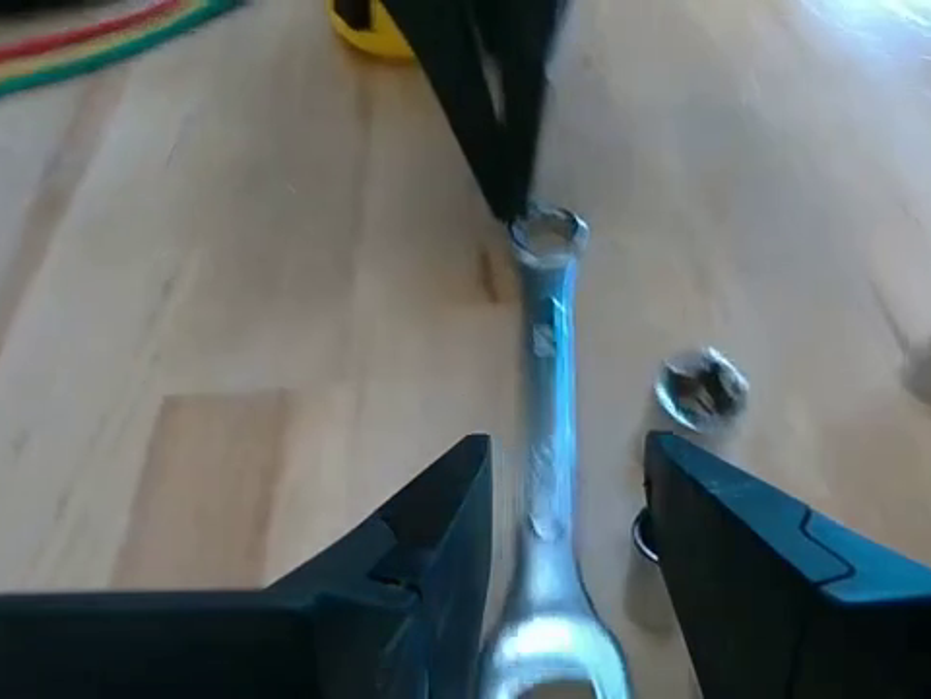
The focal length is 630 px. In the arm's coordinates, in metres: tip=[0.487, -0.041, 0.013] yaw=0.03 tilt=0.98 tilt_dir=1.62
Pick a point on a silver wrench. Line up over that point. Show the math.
Silver wrench: at (551, 647)
Going straight down, the gripper lands at: (570, 506)
Offset right in the picture ≈ -0.004 m
Offset up in the picture ≈ -0.027 m
Picture right, in the arm's axes = (cos(yaw), sin(yaw)) = (cos(0.03), sin(0.03)) = (1.000, 0.030)
Picture up, in the arm's axes = (-sin(yaw), cos(yaw)) = (-0.030, 1.000)
Move = offset right · picture right + offset up · picture up = -0.004 · (1.000, 0.030) + (-0.027) · (-0.030, 1.000) = (-0.003, -0.027) m
New position = tip + move = (0.487, -0.041) + (-0.003, -0.027) = (0.484, -0.068) m
Distance to move = √((-0.003)² + (-0.027)²) = 0.027 m
Lined up before the move (within 0.02 m)? 0.027 ≥ 0.02, so no
